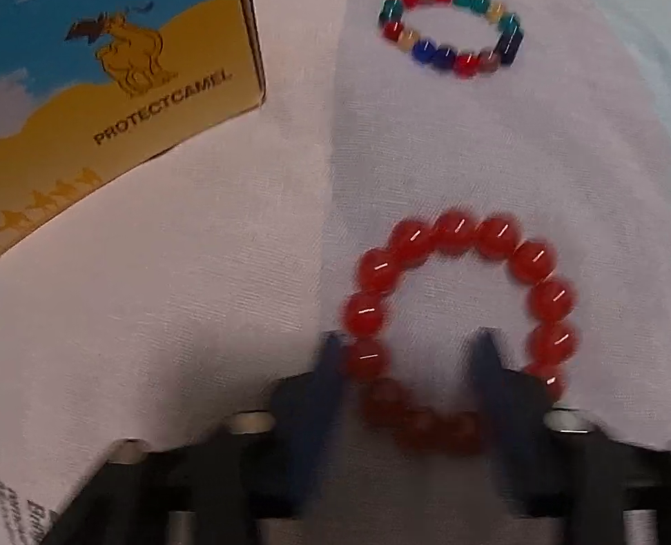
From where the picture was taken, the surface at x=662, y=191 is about 13.2 centimeters away.
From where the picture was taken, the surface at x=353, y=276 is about 13.0 centimeters away.
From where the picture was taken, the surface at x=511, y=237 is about 12.5 centimeters away.
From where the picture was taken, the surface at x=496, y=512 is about 10.5 centimeters away.
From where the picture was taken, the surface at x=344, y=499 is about 11.1 centimeters away.
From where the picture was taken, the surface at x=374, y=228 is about 13.5 centimeters away.
